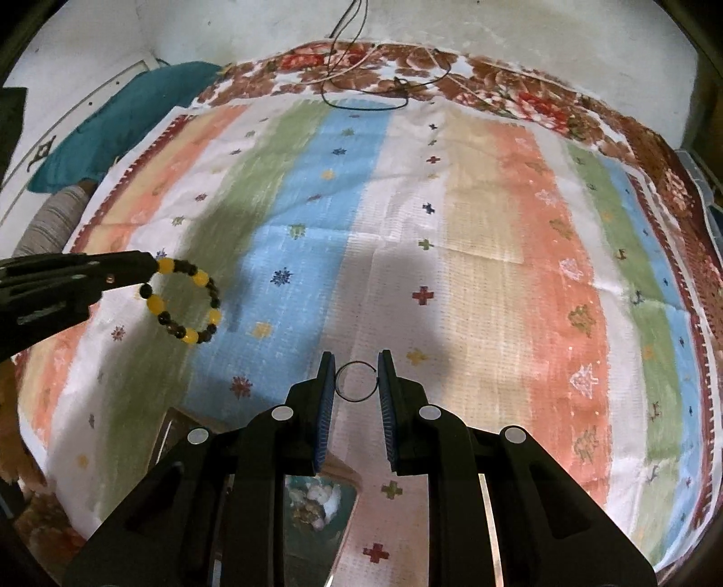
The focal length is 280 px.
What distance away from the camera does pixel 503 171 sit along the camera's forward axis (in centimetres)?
35.7

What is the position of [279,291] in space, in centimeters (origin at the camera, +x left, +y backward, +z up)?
(8.0, -26.5, 0.3)

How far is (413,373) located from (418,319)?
0.160ft

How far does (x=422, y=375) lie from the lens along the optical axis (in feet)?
0.72

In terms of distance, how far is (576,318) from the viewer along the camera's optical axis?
0.775ft

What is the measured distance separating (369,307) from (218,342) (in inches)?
5.87

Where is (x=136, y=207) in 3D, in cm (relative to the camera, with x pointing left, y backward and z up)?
(40.0, -35.7, 15.6)

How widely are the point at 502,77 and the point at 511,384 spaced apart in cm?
75.4

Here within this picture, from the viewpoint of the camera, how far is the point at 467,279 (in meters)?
0.26

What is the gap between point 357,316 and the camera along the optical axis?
0.814ft

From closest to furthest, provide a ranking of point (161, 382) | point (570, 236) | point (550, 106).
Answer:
point (161, 382), point (570, 236), point (550, 106)

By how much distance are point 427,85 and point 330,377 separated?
0.69m

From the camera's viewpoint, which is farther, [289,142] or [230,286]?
[289,142]

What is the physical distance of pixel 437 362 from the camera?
0.731 feet

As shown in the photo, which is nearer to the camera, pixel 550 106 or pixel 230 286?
pixel 230 286

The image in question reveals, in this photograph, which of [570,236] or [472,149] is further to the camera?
[472,149]

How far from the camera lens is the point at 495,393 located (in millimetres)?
207

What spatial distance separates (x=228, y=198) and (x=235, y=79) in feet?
2.00

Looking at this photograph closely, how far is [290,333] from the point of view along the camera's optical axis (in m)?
0.24

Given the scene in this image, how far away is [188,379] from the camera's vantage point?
0.22 meters

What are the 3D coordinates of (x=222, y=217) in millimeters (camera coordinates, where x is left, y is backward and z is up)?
(182, -324, 102)

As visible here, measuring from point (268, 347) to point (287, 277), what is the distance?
75 millimetres

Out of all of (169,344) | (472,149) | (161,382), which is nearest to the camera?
(161,382)
